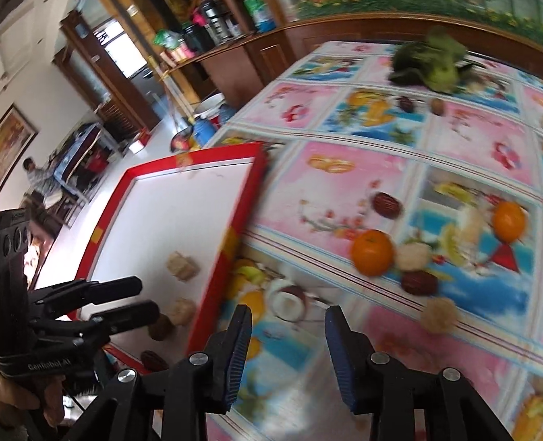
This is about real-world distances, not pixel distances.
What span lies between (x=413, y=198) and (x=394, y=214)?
3.2 centimetres

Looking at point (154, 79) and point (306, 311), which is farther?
point (154, 79)

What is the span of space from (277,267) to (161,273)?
13.3 centimetres

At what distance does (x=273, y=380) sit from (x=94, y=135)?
376.0cm

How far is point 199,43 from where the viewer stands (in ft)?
4.167

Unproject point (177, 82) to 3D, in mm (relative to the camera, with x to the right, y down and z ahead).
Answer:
(-801, -1184, 1757)

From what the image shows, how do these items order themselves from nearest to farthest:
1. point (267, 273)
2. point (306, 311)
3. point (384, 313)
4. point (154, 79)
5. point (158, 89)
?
point (384, 313)
point (306, 311)
point (267, 273)
point (158, 89)
point (154, 79)

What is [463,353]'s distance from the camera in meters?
0.111

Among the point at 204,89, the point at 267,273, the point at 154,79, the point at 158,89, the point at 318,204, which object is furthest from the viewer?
the point at 154,79

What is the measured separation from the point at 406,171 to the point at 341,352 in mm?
196

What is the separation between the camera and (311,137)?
297mm

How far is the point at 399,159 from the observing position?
225mm

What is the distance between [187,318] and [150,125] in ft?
12.483

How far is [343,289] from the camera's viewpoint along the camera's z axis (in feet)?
0.578

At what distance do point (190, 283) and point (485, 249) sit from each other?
0.877 ft

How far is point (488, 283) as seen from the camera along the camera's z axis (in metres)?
0.128

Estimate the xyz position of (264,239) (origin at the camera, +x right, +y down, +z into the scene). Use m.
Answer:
(-0.006, 0.017, 0.233)

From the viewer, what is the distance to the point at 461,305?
130mm

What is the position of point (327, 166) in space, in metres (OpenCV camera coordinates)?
(0.059, -0.059, 0.257)

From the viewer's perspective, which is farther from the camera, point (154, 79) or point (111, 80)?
point (154, 79)

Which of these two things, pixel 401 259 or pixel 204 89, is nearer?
pixel 401 259

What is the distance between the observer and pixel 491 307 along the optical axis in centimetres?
11.7

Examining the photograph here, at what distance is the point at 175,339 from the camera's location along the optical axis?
0.198 meters
